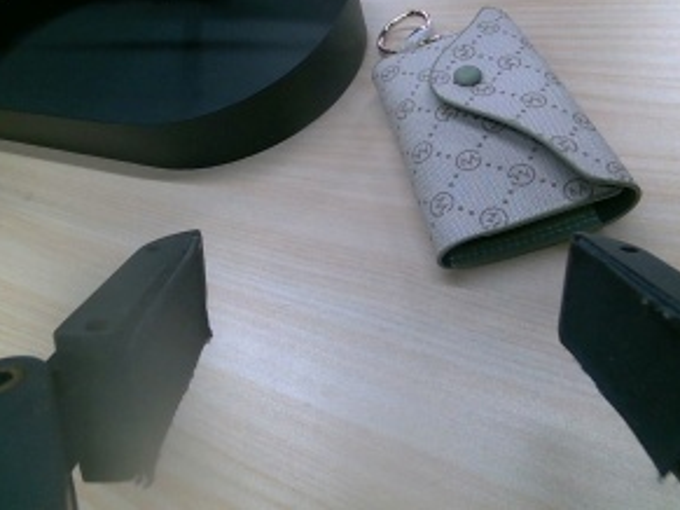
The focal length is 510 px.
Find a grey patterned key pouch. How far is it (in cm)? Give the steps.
Location: (505, 143)
Endpoints: (405, 163), (575, 103)
Span in pixels = √((575 - 405)² + (163 - 103)²) = 180 px
Real span ≈ 6.1 cm
Distance from the camera = focal length · real span / span in pixels = 510 · 6.1 / 180 = 17.3 cm
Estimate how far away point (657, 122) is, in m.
0.188
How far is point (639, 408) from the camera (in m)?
0.077
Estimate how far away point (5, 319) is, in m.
0.213
